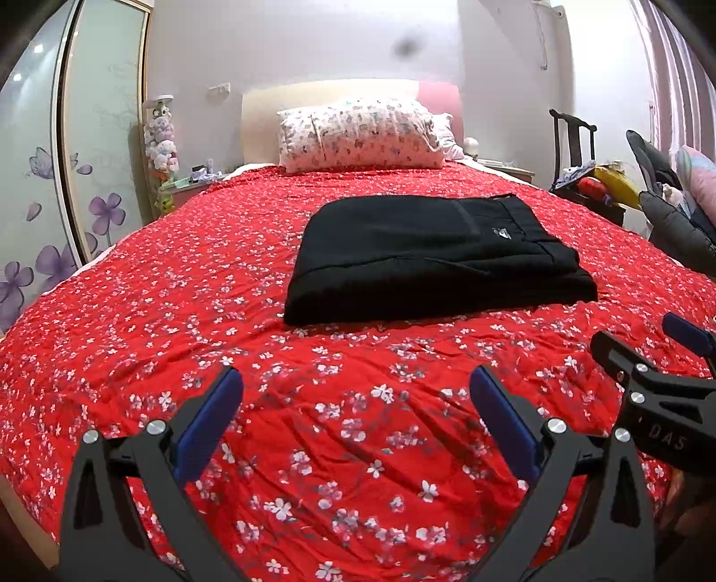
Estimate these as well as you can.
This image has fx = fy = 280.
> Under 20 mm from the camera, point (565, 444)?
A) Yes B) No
B
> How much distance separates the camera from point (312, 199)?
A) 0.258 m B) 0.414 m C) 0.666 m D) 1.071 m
C
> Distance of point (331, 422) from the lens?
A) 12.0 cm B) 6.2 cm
A
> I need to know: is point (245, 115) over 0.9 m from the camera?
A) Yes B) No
A
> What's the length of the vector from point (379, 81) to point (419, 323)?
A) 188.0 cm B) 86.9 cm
A
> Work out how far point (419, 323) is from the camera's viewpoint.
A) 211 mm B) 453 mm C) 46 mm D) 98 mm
A
